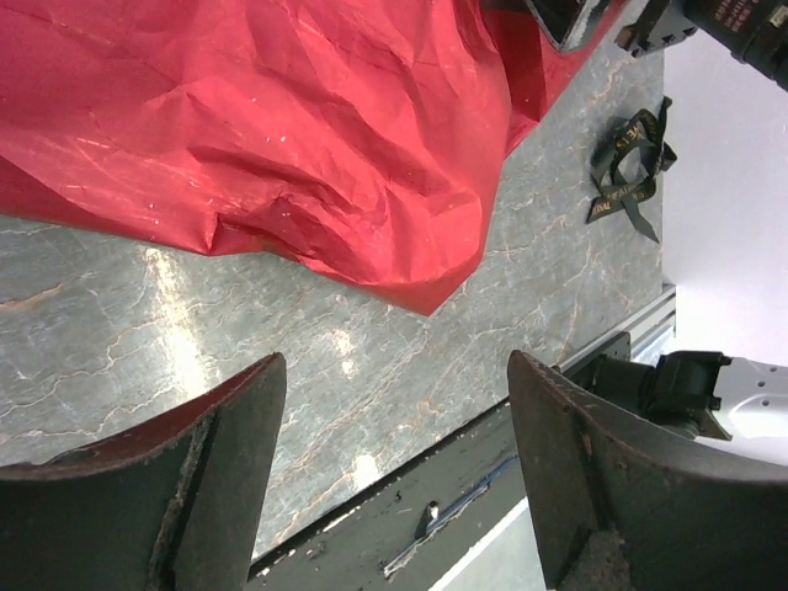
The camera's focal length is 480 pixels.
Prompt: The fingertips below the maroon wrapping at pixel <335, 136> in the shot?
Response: yes

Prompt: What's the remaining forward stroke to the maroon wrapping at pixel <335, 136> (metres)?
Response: around 0.129 m

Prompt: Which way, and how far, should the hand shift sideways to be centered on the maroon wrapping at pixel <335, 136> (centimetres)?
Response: left by 3.0 cm

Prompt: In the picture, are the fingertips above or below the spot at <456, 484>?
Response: above

